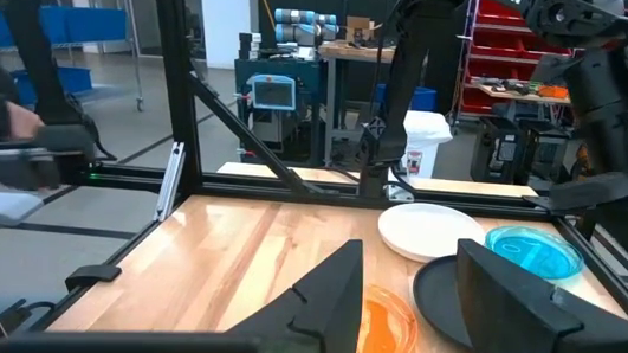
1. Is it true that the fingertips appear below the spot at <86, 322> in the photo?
No.
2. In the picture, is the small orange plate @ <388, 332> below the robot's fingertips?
Yes.
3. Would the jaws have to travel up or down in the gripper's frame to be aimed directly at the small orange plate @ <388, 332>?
Down.
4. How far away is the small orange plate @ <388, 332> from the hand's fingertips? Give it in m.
0.384 m.
